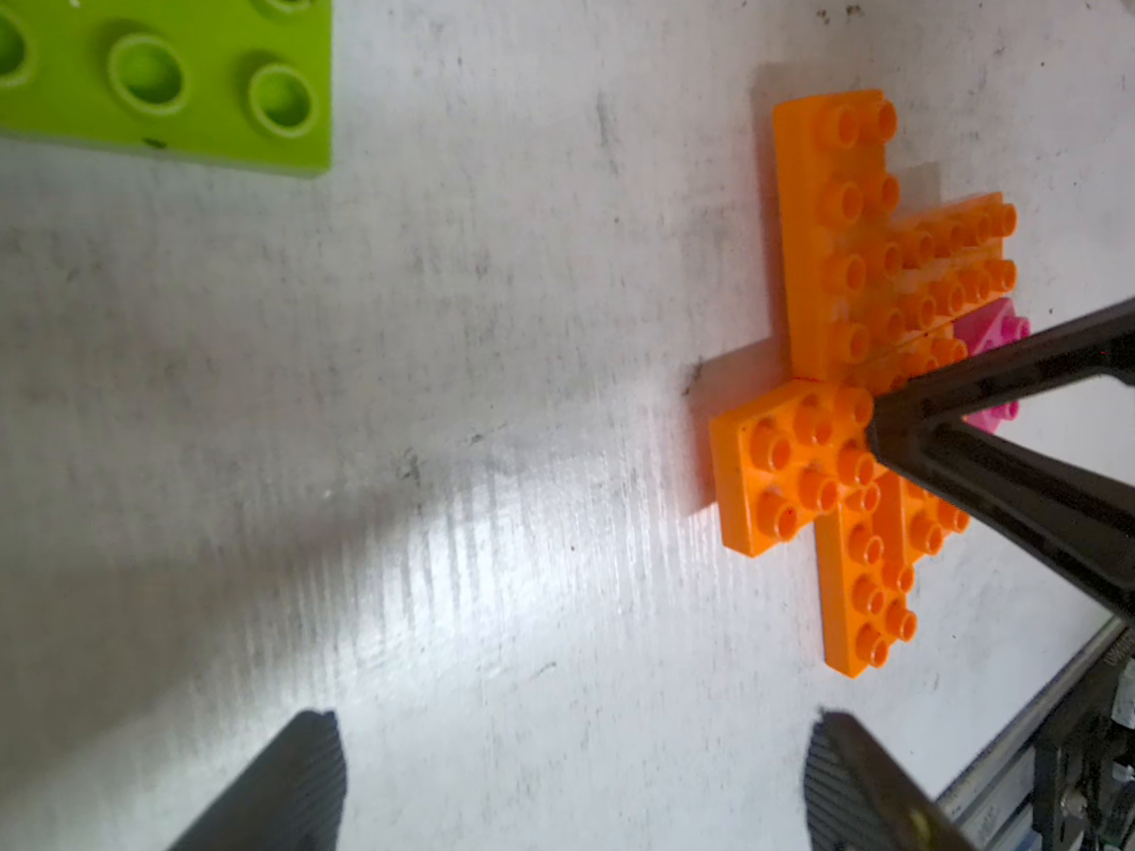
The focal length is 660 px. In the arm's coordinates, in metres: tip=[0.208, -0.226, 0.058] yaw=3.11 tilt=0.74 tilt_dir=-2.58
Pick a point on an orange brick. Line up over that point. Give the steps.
Orange brick: pixel (787, 445)
Where the gripper would land: (440, 630)
Gap right in the picture ≈ 0.082 m
Gap up in the picture ≈ 0.029 m
Picture right, in the arm's axes = (cos(yaw), sin(yaw)) = (cos(3.11), sin(3.11)) = (-1.000, 0.032)
Picture up, in the arm's axes = (-sin(yaw), cos(yaw)) = (-0.032, -1.000)
Move = gap right × picture right + gap up × picture up = 0.082 × (-1.000, 0.032) + 0.029 × (-0.032, -1.000) = (-0.083, -0.026) m
Goal = tip + move = (0.208, -0.226) + (-0.083, -0.026) = (0.125, -0.252) m
Length of the move = √((-0.083)² + (-0.026)²) = 0.087 m
Lined up before moving (within 0.02 m)? 0.087 ≥ 0.02, so no
